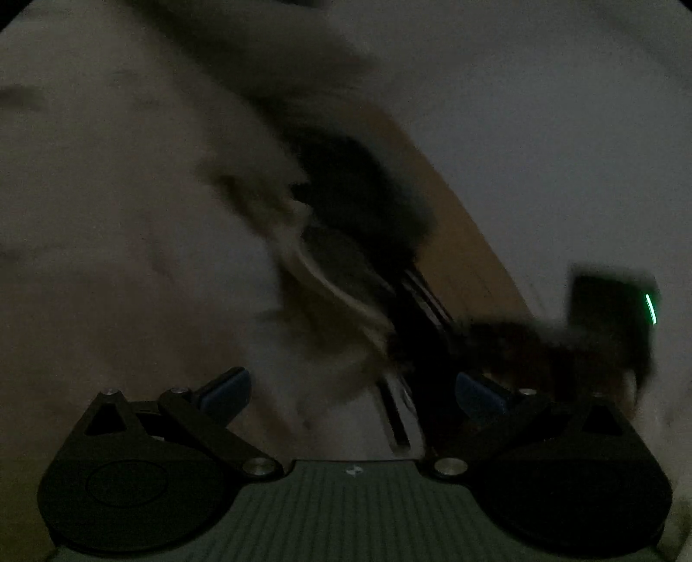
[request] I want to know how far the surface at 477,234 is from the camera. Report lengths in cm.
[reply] 102.7 cm
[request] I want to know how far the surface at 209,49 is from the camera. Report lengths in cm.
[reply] 44.9 cm
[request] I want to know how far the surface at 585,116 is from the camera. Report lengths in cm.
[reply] 100.9 cm
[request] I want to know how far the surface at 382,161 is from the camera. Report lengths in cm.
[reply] 51.8 cm
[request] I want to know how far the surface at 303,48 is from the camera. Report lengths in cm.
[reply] 58.4 cm
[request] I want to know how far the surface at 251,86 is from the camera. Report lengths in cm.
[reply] 61.6 cm
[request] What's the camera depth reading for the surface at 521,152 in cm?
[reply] 109.3 cm
